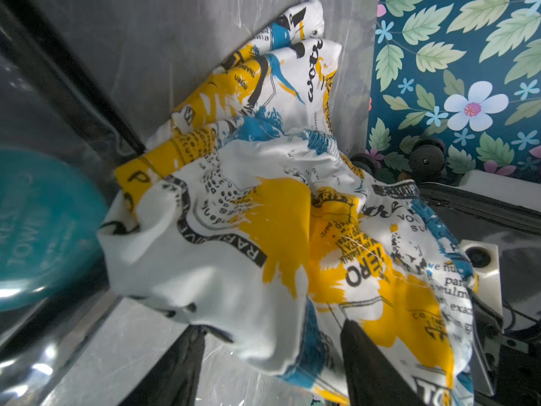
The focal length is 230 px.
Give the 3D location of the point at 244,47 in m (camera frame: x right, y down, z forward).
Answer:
(-0.019, -0.109, 0.172)

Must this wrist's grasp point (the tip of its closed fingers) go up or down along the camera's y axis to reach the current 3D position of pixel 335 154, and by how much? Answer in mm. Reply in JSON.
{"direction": "up", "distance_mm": 86}

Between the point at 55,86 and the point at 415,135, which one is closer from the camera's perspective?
the point at 55,86

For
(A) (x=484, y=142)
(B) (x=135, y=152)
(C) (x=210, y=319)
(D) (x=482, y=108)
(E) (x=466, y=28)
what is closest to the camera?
(C) (x=210, y=319)

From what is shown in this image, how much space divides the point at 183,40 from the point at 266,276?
13.8cm

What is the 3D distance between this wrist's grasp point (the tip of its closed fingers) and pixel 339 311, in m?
0.04

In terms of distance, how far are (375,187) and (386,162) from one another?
45.8 centimetres

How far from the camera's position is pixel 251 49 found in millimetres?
175

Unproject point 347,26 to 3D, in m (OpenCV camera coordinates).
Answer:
(0.105, -0.223, 0.307)

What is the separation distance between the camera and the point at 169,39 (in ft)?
0.43

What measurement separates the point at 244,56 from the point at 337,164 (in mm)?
103

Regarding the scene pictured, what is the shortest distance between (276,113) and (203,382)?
0.874 feet

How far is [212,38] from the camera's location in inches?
6.03

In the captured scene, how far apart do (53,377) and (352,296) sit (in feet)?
0.55

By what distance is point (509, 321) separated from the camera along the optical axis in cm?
47.3

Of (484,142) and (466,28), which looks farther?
(484,142)

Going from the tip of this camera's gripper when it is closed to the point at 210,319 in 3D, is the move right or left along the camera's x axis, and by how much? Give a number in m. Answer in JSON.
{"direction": "left", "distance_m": 0.023}

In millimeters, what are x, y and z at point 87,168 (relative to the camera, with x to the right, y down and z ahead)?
(-93, -16, 117)

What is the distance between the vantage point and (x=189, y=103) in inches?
5.55

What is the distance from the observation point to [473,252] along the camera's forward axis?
0.788 feet

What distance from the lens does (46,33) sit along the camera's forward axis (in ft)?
0.31

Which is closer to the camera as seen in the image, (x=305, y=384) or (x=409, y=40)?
(x=305, y=384)

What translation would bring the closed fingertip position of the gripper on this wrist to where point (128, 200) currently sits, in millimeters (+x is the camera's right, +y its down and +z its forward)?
(-60, -53, 2)

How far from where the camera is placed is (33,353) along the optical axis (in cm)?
11.7

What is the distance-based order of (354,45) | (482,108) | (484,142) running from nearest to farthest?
1. (354,45)
2. (482,108)
3. (484,142)

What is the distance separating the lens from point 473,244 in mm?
242

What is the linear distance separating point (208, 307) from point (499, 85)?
1.822 ft
